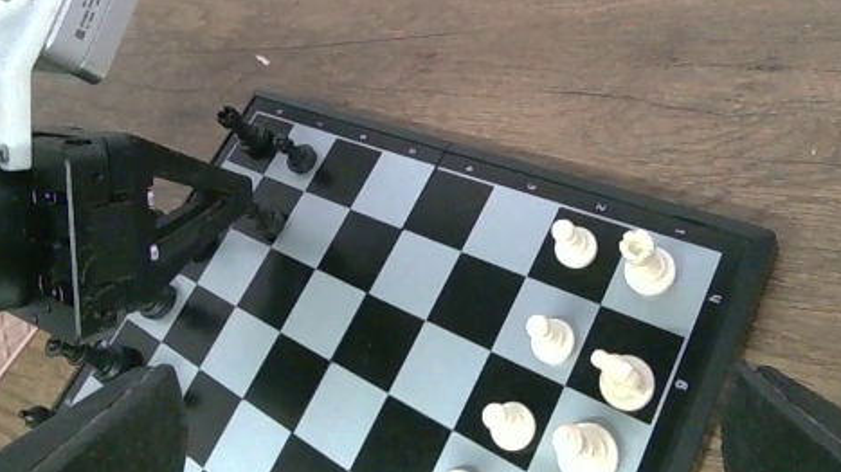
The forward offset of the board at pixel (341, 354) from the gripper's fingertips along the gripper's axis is 0.158 m.
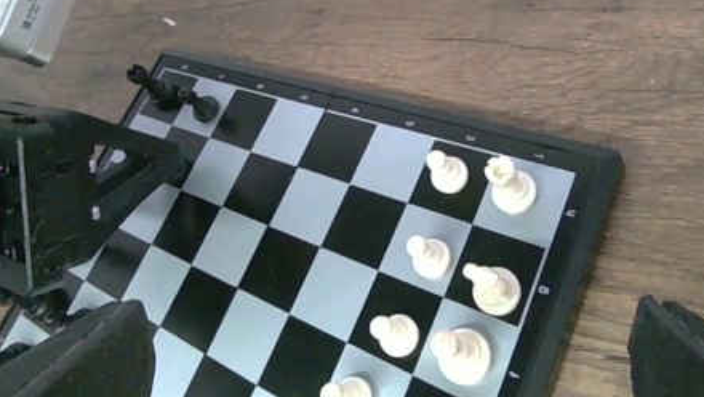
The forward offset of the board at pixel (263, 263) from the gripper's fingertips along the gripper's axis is 0.161 m.
